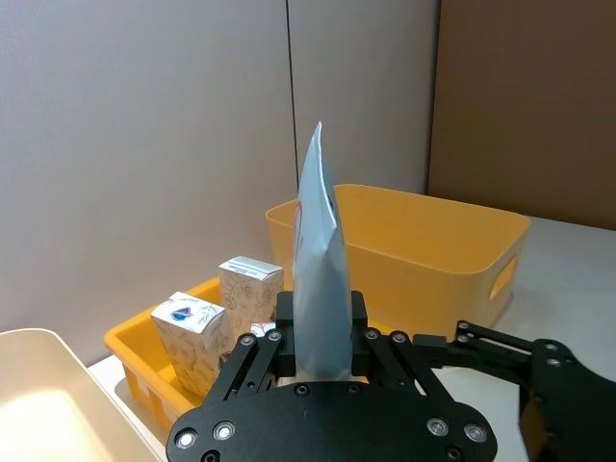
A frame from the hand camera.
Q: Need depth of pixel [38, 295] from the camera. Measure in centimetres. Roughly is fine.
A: 37 centimetres.
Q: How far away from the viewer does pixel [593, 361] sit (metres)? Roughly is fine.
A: 0.40 metres.
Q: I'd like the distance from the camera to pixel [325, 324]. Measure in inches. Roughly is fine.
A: 5 inches.
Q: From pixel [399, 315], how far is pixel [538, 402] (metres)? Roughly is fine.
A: 0.24 metres.
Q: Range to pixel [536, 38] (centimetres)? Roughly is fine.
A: 70 centimetres.
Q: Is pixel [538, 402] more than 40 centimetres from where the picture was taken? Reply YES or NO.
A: NO.
